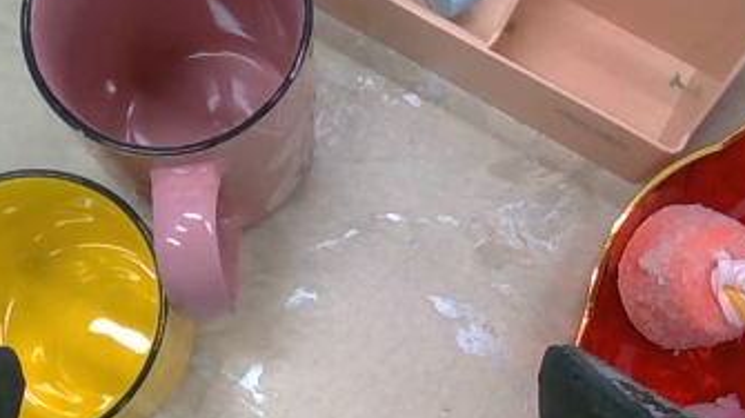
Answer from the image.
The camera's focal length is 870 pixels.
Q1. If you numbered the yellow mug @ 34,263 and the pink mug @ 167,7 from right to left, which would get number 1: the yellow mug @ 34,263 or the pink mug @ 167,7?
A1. The pink mug.

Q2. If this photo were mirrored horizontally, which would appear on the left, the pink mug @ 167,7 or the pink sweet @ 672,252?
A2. The pink sweet.

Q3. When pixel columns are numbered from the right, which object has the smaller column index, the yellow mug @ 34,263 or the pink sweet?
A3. The pink sweet.

